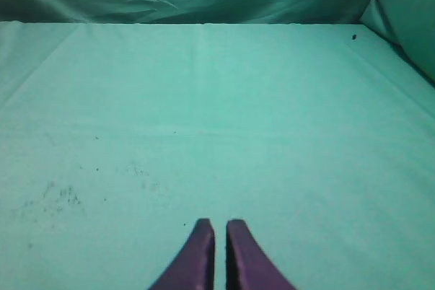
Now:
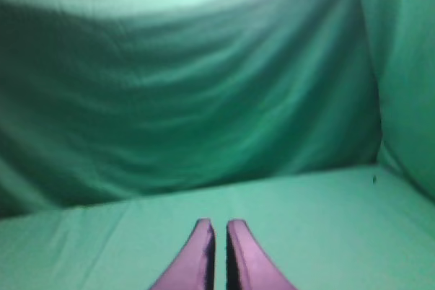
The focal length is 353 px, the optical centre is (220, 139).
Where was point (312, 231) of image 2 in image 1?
[281, 72]
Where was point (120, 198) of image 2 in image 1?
[68, 19]
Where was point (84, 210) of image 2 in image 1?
[23, 25]
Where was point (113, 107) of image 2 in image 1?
out of view
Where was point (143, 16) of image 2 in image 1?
out of view
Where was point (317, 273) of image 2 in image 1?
[279, 107]
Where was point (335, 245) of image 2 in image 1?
[302, 86]
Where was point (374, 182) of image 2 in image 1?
[355, 38]
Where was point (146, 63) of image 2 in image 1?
out of view
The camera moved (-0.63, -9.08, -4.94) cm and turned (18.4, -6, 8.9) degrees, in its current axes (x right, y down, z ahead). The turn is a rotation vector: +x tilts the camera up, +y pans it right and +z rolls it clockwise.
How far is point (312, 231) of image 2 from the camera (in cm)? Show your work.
Match in image 1: (281, 72)
Lens distortion: small
Without the rotation = (281, 72) rotated by (-18.4, 6, -8.9) degrees = (317, 174)
Disparity in y = 174 - 231 = -57 px
Pixels from centre = 174 - 139 = 35 px
Depth = (focal length * move down - pixels from centre * move ahead) / disparity = (353 * (-9.08) - 35 * (-4.94)) / (-57) = (-3205.24 - (-172.9)) / (-57) = -3032.34 / (-57) = 53.2 cm
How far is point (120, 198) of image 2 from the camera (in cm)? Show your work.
Match in image 1: (68, 19)
Lens distortion: small
Without the rotation = (68, 19) rotated by (-18.4, 6, -8.9) degrees = (109, 158)
Disparity in y = 158 - 198 = -40 px
Pixels from centre = 158 - 139 = 19 px
Depth = (focal length * move down - pixels from centre * move ahead) / disparity = (353 * (-9.08) - 19 * (-4.94)) / (-40) = (-3205.24 - (-93.86)) / (-40) = -3111.38 / (-40) = 77.8 cm
